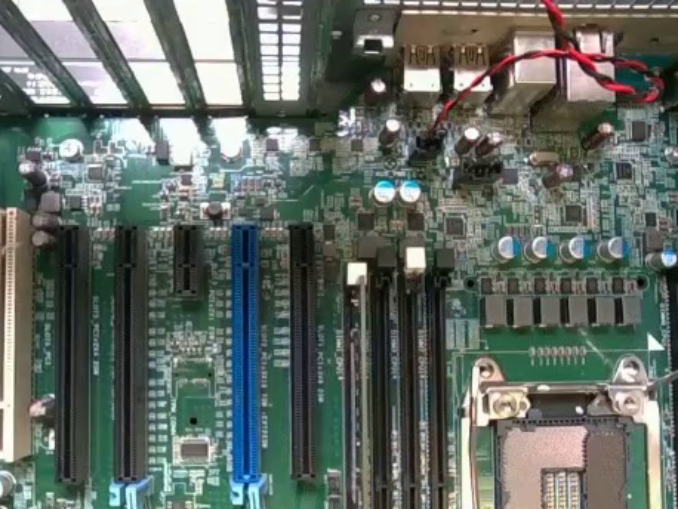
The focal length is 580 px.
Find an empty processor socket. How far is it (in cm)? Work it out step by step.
Location: (564, 494)
Opposite edges: (498, 501), (627, 497)
Span in pixels = √((627 - 498)² + (501 - 497)²) = 129 px
Real span ≈ 4.9 cm
Distance = focal length · real span / span in pixels = 580 · 4.9 / 129 = 22.0 cm
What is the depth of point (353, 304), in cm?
21.2
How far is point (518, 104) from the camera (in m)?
0.211
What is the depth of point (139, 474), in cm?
20.4
